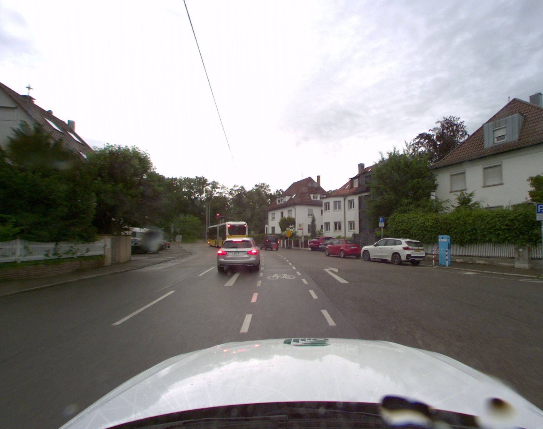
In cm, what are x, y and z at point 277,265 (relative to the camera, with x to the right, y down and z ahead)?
(36, 239, 1299)

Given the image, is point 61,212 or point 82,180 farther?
point 82,180

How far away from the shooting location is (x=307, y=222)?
165 feet

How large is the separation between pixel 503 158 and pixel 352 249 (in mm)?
12450

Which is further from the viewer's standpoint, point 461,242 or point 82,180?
point 461,242

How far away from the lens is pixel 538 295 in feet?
19.5

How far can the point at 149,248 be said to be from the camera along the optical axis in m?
27.7

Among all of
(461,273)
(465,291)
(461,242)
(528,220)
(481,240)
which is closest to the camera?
(465,291)

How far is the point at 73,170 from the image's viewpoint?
14181mm

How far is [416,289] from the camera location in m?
6.81

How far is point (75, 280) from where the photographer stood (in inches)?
452

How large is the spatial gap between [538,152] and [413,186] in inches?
320

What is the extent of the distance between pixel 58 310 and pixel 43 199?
925 centimetres

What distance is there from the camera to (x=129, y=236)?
65.1ft

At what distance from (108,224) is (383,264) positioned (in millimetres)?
16693

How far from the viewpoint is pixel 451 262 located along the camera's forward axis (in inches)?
596

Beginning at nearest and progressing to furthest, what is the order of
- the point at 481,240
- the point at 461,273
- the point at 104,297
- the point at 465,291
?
1. the point at 465,291
2. the point at 104,297
3. the point at 461,273
4. the point at 481,240

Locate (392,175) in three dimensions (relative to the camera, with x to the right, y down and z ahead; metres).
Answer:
(10.71, -3.34, 23.40)

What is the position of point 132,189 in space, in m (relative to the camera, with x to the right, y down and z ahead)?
(-8.18, -1.41, 17.83)

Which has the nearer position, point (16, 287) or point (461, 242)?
point (16, 287)

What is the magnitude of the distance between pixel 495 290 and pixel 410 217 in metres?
14.0

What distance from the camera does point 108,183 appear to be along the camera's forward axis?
55.0ft

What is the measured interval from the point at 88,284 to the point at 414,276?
11.3m
